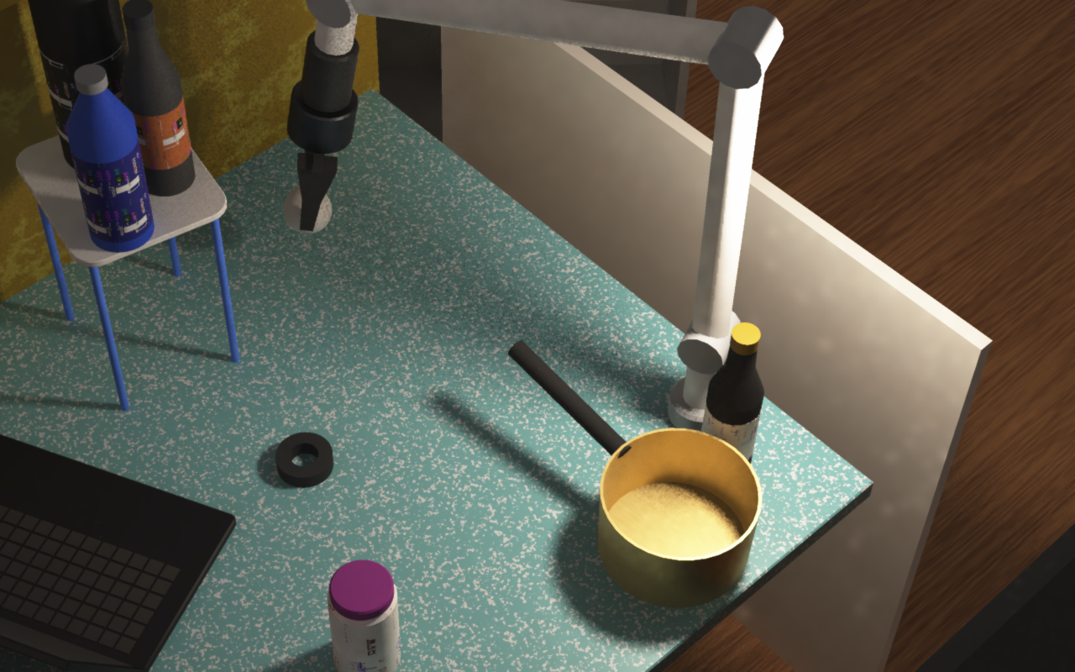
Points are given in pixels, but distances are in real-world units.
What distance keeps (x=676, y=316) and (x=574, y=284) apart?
0.848 feet

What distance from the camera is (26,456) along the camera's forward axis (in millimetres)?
2048

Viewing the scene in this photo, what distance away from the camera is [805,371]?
2309 mm

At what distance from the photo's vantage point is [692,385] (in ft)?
6.769

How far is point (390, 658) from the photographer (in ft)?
6.124

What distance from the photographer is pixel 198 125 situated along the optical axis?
2274 millimetres

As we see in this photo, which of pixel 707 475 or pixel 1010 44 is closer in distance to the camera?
pixel 707 475

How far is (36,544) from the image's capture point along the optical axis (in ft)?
6.469

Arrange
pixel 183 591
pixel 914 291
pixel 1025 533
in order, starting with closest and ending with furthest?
pixel 183 591
pixel 914 291
pixel 1025 533

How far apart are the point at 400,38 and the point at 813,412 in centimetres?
110.1

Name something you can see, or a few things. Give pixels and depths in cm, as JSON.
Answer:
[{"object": "bottle", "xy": [736, 393], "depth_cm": 194.4}]

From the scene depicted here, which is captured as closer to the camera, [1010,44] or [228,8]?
[228,8]

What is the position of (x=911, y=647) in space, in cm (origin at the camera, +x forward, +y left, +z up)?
(276.3, -56.0, -46.5)

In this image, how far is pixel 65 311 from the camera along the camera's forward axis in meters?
2.183

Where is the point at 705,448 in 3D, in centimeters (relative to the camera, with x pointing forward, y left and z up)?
(200.5, -18.3, -12.3)

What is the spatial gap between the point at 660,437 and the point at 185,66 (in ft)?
2.385

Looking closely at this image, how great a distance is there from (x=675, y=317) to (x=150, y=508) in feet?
2.598

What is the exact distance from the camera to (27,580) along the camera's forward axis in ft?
6.374
